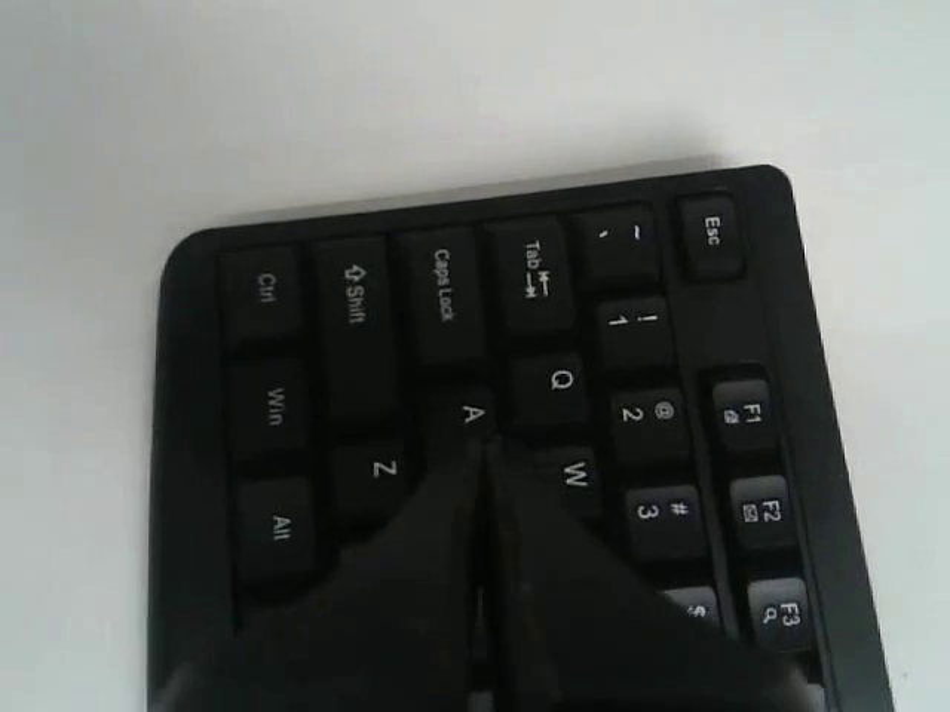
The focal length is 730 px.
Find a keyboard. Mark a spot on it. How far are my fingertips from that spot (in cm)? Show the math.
Where the fingertips would meet: pixel (483, 530), depth ~ 12.0 cm
Keyboard: pixel (618, 325), depth ~ 15.0 cm
Forward = object depth - fingertip depth = 15.0 - 12.0 = 3.0 cm
Right of the fingertips ~ 2.8 cm
Down from the fingertips ~ -3.4 cm
Total distance = sqrt(forward**2 + right**2 + down**2) = sqrt(3.0**2 + 2.8**2 + (-3.4)**2) = 5.3 cm
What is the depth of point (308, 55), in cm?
18.0
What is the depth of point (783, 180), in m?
0.158
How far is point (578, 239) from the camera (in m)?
0.154
